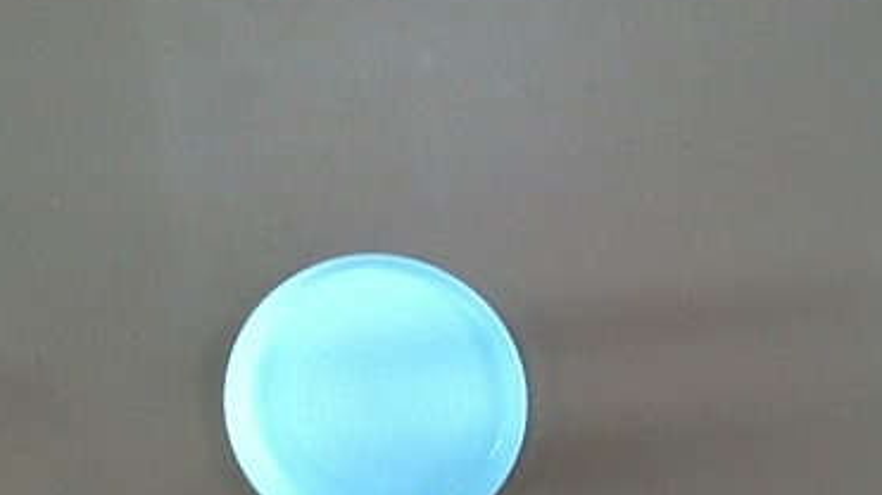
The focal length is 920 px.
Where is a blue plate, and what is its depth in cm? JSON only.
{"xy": [376, 398], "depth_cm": 57.8}
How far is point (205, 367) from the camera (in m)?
0.573
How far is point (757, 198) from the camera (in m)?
0.563
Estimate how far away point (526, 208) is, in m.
0.560
